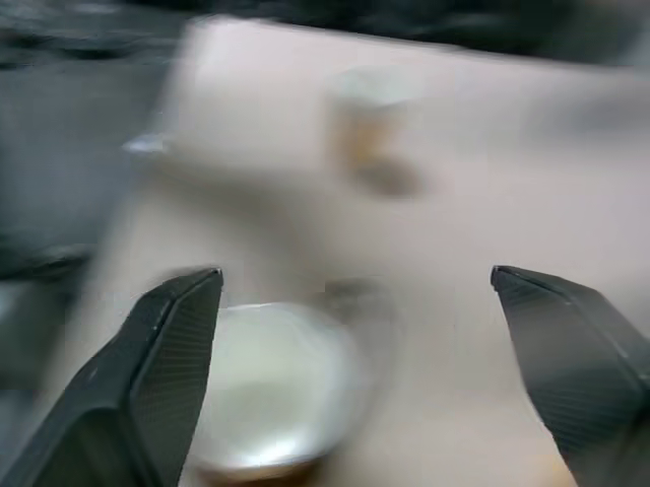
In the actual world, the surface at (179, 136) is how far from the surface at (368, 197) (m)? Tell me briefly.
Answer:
Best guess: 0.207 m.
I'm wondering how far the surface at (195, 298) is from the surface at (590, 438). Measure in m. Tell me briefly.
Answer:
0.077 m
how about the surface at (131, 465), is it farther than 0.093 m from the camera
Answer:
Nope.
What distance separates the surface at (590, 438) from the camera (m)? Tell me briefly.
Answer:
Around 0.067 m.
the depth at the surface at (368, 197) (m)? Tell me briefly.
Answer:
I'd say 0.394 m.
